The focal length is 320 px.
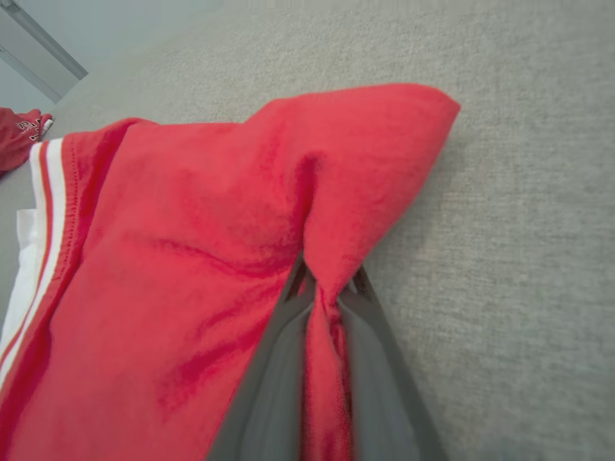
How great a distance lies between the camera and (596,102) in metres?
0.101

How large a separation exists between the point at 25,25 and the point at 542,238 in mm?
1284

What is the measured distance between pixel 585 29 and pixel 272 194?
0.138 meters

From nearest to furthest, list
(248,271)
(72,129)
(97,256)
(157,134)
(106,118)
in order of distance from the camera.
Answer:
(248,271), (97,256), (157,134), (106,118), (72,129)

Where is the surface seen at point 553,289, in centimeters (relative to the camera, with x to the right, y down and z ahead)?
(6.7, 1.6, 8.3)

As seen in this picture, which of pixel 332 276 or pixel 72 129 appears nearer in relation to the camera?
pixel 332 276

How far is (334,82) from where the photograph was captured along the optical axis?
165 mm

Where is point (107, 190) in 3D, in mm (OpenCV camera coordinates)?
(-94, -19, 150)

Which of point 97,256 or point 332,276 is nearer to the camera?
point 332,276

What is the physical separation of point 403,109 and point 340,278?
0.177 ft

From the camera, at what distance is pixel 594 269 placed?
8.1 centimetres

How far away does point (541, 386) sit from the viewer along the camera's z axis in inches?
3.00

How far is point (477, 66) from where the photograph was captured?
0.424 feet

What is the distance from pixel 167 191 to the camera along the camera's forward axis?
12.1 cm

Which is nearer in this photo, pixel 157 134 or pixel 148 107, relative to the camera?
pixel 157 134

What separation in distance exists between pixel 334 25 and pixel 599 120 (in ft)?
0.518

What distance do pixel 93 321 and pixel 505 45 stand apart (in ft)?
0.657

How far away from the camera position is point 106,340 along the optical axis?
11.5cm

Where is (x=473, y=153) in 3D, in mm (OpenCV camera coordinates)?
(59, -27, 111)

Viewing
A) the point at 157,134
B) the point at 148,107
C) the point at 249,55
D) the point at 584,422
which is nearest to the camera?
the point at 584,422

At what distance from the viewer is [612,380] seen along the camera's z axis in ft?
0.232

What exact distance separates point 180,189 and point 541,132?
128 millimetres

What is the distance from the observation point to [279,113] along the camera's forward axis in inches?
4.27
